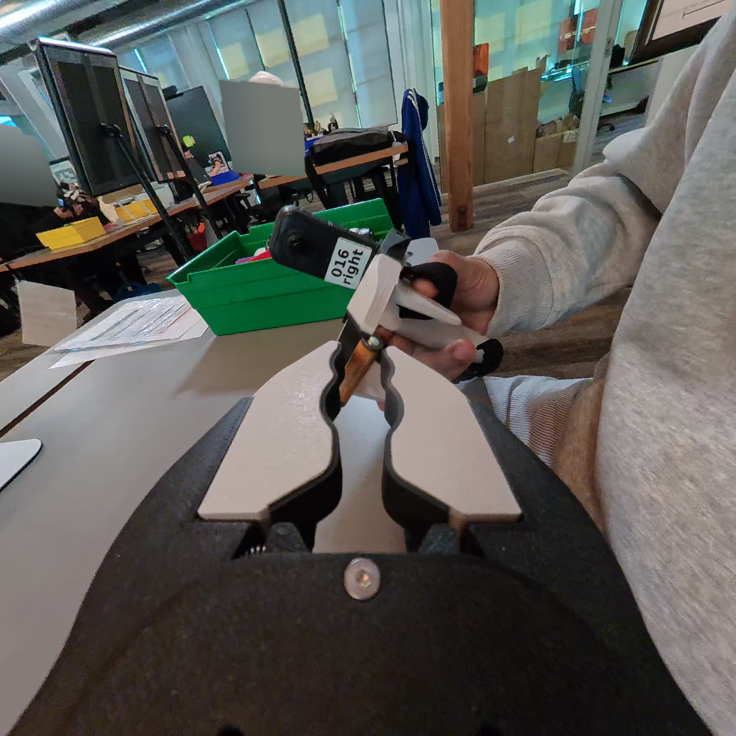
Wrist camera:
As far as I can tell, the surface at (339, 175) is 154 cm from the camera.
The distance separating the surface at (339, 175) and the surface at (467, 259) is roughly 158 cm.
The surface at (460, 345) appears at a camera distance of 20 cm.
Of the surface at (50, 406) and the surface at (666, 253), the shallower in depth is the surface at (666, 253).
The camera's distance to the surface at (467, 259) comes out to 24 cm.
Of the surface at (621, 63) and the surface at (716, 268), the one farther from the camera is the surface at (621, 63).
